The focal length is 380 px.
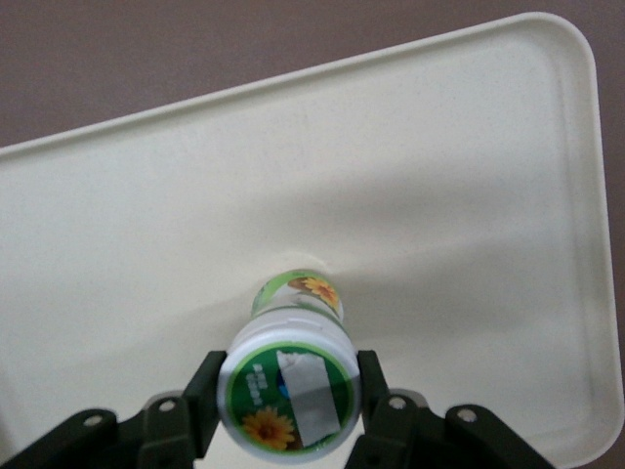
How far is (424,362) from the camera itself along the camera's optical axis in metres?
0.233

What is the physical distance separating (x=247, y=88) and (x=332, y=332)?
132 mm

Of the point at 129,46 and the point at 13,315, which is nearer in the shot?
the point at 129,46

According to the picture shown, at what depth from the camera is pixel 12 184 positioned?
0.206 metres

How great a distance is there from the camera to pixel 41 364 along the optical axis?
0.746 feet

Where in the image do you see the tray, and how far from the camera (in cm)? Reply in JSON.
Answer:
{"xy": [469, 175], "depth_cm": 21.1}

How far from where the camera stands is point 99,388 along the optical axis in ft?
0.759

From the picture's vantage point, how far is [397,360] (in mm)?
232

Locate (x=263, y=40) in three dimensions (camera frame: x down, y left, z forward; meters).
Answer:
(-0.102, 0.028, 0.196)

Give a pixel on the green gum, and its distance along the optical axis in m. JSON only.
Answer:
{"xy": [289, 386], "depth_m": 0.135}

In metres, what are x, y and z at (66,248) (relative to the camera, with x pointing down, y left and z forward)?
(0.008, 0.143, 0.214)

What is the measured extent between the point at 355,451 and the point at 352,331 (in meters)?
0.150

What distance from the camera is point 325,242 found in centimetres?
21.7

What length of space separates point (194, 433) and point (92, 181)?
0.518ft

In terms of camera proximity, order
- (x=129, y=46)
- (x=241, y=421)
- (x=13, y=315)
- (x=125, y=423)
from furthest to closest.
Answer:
1. (x=13, y=315)
2. (x=129, y=46)
3. (x=241, y=421)
4. (x=125, y=423)

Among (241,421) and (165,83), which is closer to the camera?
(241,421)

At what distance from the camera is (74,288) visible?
218 mm

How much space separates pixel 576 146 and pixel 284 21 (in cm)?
17.3

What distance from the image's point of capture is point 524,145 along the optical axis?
208 millimetres
